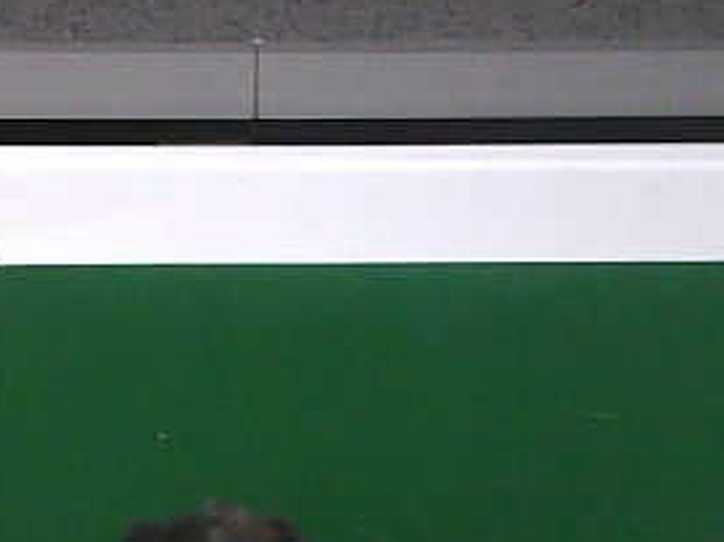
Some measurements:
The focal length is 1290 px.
Distance from camera to point x=416, y=165 minus distance to point x=471, y=474: what is it? A rough figure will do.
=> approx. 23 cm
How far does point x=11, y=233 lie from the point of view of this shot? A rough figure will do.
=> approx. 55 cm
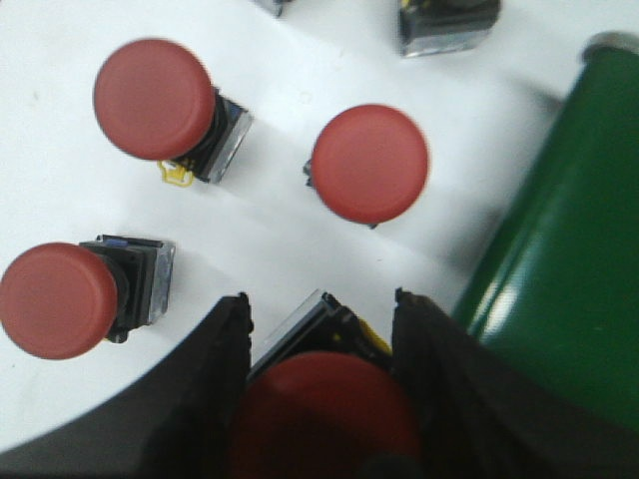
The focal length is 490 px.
How far does point x=329, y=305 lie from the point of view of this shot? A rough figure will do.
=> approx. 14 cm
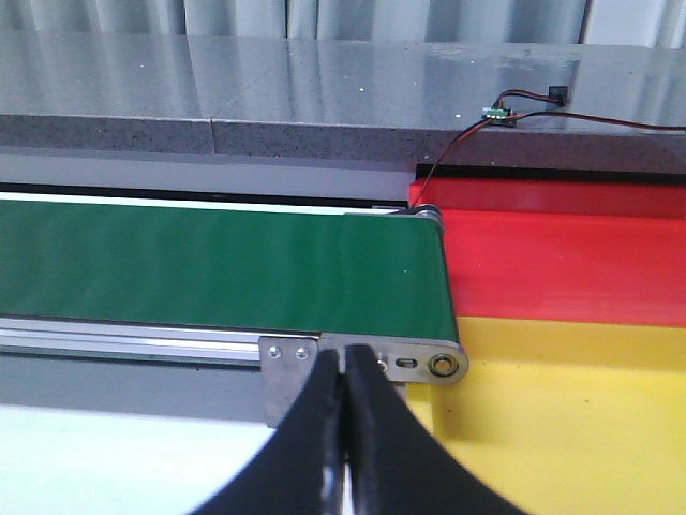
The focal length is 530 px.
How far does point x=396, y=377 lie from the point of view of this shot? A rough figure will do.
=> approx. 29 cm
